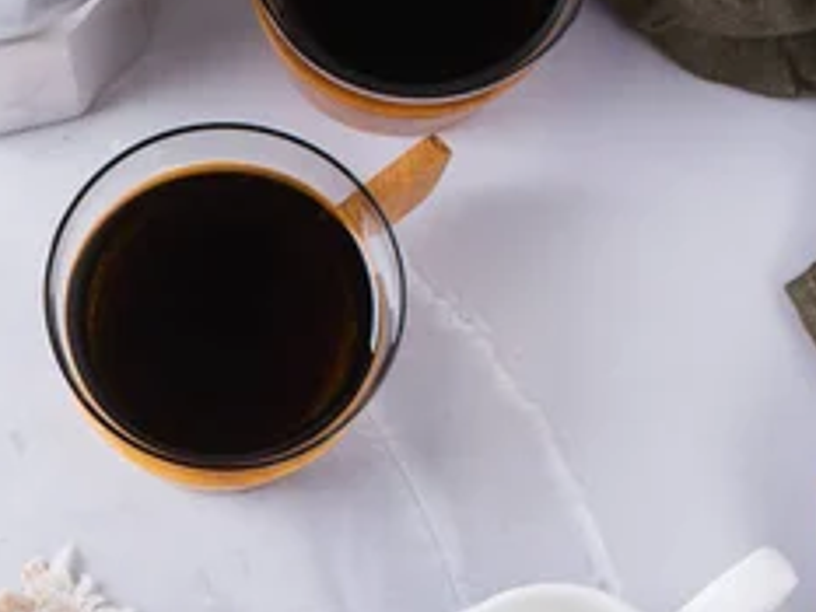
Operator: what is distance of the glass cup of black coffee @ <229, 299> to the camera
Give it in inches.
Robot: 30.7 inches.
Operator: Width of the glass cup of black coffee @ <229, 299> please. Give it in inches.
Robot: 3.2 inches.
